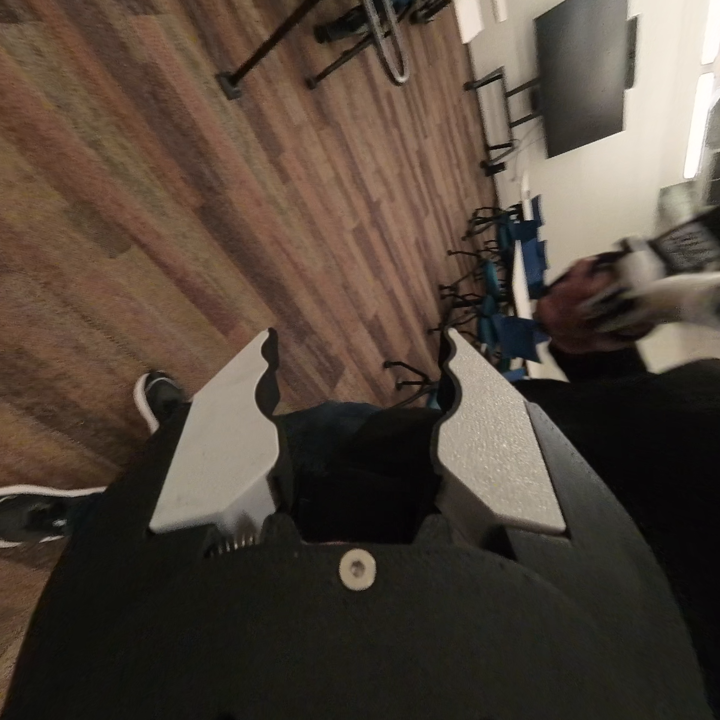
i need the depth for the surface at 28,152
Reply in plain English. It's 29.3 inches away.
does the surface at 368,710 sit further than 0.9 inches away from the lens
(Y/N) Y
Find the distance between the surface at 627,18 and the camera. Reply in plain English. 141.6 inches.
